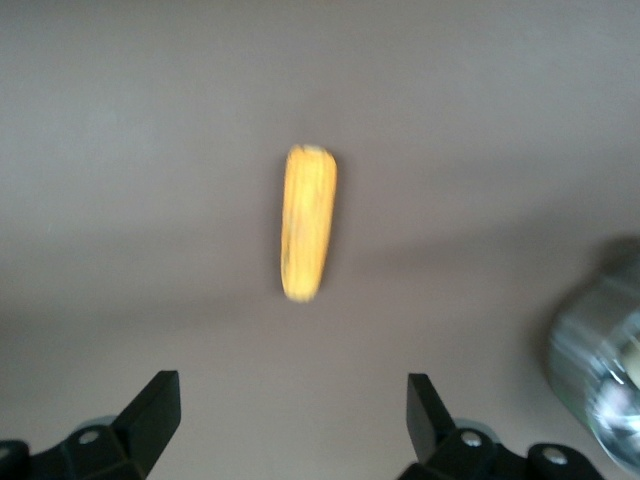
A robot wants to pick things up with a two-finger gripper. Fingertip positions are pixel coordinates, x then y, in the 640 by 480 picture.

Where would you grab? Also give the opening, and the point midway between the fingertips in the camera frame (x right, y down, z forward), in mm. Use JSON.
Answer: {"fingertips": [[274, 220], [339, 226]], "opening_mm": 70, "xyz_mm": [-16, -19, 412]}

